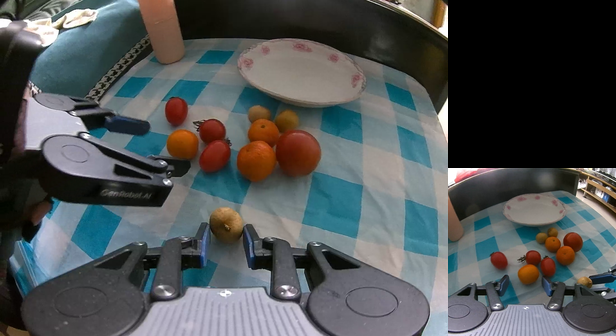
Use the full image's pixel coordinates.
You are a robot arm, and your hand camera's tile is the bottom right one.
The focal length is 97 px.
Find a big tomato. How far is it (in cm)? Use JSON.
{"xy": [572, 241], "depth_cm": 17.3}
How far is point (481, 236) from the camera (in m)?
0.239
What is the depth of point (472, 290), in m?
0.078
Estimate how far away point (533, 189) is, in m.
0.323
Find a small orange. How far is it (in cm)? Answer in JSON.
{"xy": [528, 274], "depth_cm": 15.0}
